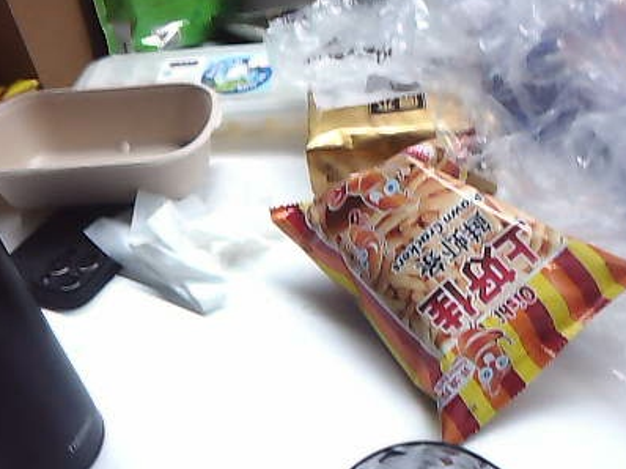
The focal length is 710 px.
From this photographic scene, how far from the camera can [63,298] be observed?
481mm

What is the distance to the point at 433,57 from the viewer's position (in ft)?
1.468

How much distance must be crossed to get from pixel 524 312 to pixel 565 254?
42 millimetres

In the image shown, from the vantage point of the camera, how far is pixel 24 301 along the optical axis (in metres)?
0.325

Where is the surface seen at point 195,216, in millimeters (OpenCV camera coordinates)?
(-83, -13, 511)

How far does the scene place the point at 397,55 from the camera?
0.472 metres

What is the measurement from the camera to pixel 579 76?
0.380 meters

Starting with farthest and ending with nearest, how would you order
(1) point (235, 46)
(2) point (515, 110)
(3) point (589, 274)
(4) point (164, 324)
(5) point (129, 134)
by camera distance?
(1) point (235, 46) > (5) point (129, 134) > (4) point (164, 324) > (2) point (515, 110) > (3) point (589, 274)

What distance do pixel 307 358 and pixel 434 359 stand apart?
0.090 meters

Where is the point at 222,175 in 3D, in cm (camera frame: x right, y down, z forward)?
(-7.2, -4.7, 57.6)

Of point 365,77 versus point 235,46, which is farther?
point 235,46

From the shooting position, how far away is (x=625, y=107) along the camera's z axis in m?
0.360

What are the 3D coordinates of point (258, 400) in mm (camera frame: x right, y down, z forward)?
(-31, 95, 408)

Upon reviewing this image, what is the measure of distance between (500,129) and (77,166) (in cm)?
28.9

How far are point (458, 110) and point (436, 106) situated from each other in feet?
0.065

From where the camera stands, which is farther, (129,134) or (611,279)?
(129,134)

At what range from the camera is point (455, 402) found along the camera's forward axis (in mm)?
360

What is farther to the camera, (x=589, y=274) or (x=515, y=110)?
(x=515, y=110)

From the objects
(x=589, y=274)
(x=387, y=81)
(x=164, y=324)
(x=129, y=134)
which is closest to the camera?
(x=589, y=274)

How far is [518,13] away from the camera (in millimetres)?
401

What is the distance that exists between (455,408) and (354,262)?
3.93 inches

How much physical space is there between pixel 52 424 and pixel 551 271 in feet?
0.872

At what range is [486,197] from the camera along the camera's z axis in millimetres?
398
